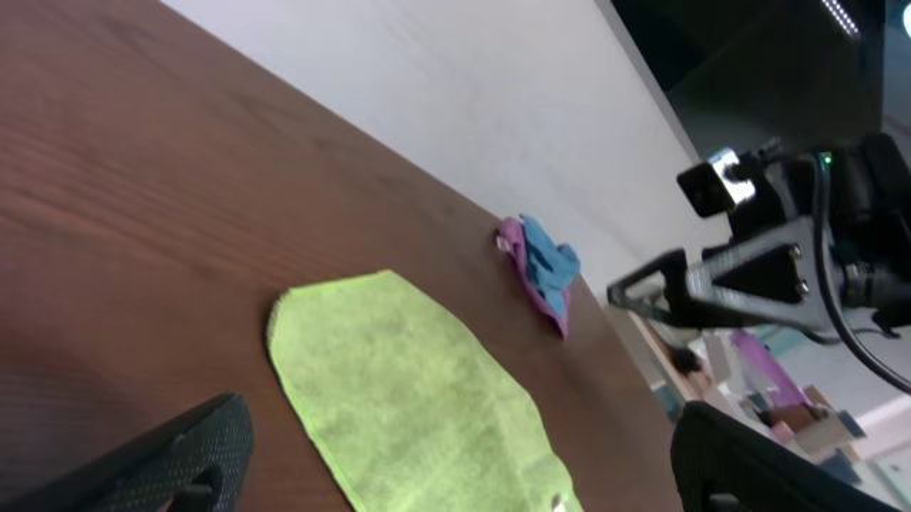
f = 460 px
### hmm, the green cloth at 419,417... left of my hand or right?
a: left
b: right
a

### How far should I advance the hand so its fingertips are level with the green cloth at 419,417?
a: 45 mm
b: 21 mm
c: 95 mm
d: 199 mm
d

